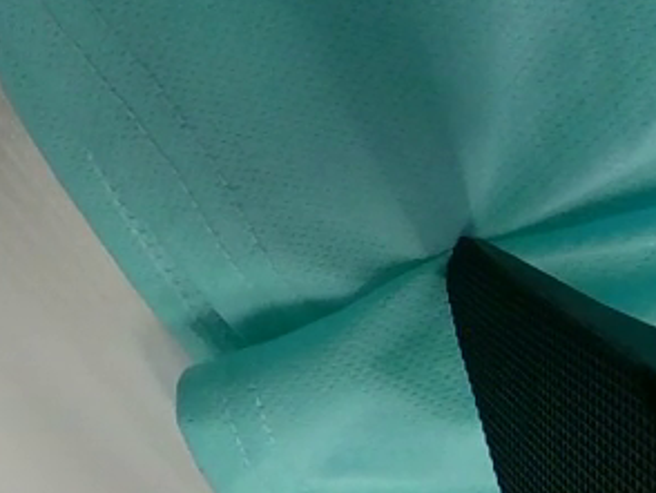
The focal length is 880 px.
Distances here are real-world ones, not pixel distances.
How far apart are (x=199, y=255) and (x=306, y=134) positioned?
33 mm

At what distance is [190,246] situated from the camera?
0.15 metres

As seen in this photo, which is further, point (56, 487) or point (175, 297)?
point (56, 487)

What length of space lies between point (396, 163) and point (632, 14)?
0.130 feet

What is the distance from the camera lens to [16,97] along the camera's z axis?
12.8cm

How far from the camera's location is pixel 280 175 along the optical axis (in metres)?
0.14

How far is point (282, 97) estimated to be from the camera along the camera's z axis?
0.13 m

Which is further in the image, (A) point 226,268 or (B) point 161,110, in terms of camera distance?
(A) point 226,268

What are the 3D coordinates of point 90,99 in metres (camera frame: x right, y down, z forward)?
(-0.036, -0.022, 0.128)

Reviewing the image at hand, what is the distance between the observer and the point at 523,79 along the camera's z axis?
126 millimetres

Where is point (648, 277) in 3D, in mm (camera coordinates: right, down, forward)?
(51, 5, 152)

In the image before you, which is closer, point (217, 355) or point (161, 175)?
point (161, 175)

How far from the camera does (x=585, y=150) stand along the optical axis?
0.440ft

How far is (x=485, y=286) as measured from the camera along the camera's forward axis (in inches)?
5.51

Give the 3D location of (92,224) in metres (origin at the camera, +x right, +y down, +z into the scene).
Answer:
(-0.041, -0.004, 0.149)

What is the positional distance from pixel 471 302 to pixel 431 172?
22 millimetres

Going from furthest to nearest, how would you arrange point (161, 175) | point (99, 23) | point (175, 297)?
point (175, 297)
point (161, 175)
point (99, 23)

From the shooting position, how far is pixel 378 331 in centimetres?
15.8

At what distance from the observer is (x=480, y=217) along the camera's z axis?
0.477 feet

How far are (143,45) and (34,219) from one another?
0.04 metres

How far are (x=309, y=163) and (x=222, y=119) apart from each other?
1.6 cm

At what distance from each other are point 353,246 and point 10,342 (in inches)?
3.01

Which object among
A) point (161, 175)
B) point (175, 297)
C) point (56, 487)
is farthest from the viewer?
point (56, 487)
